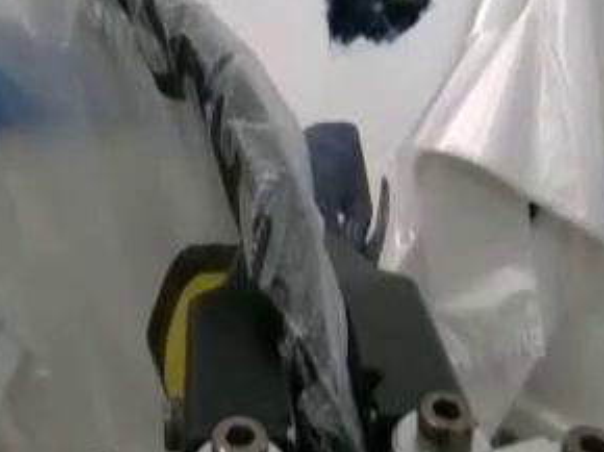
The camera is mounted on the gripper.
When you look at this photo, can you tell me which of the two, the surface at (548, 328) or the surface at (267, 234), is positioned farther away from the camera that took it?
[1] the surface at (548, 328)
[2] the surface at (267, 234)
1
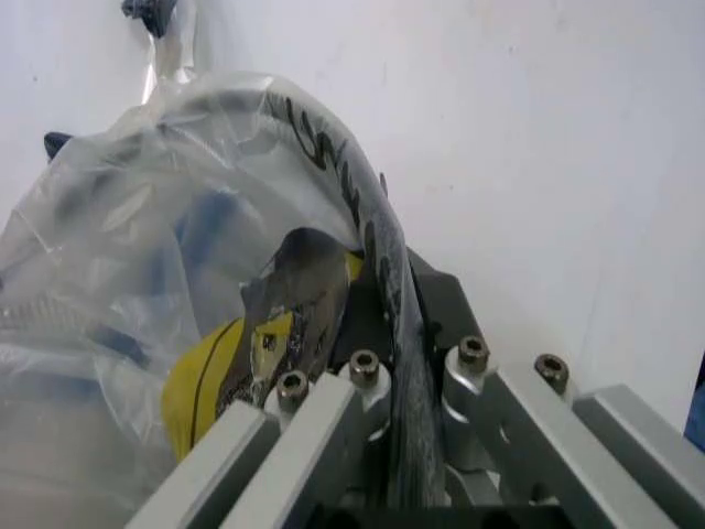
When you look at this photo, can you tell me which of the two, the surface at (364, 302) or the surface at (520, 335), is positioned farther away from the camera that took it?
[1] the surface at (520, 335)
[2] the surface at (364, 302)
1
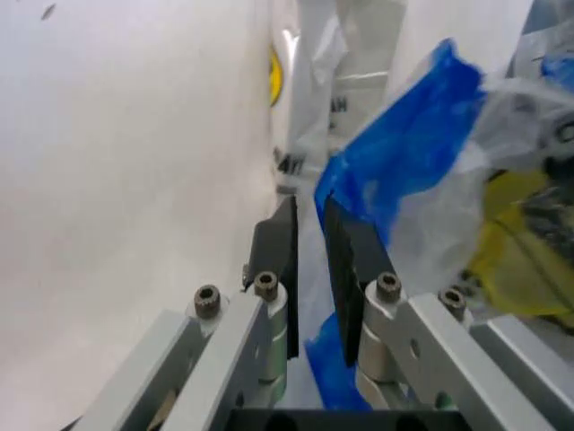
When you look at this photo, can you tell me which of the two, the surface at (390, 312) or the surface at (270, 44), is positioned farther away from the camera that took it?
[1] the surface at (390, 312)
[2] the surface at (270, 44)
2
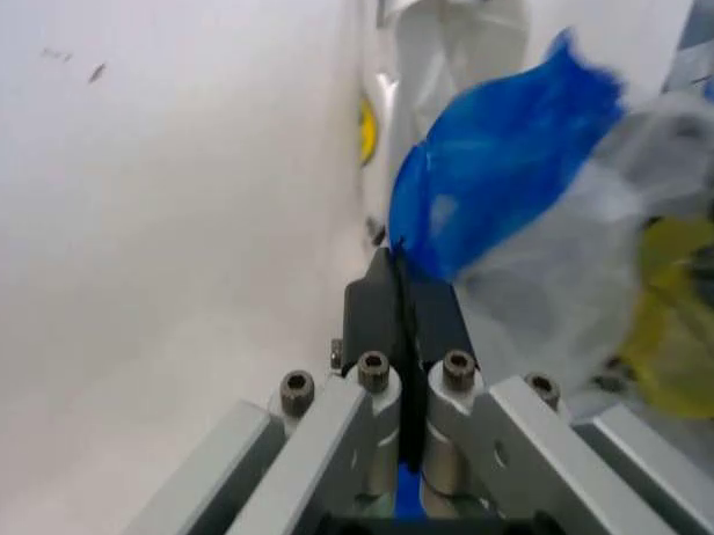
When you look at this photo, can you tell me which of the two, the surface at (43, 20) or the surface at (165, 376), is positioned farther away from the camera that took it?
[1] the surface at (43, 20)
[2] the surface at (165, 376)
2
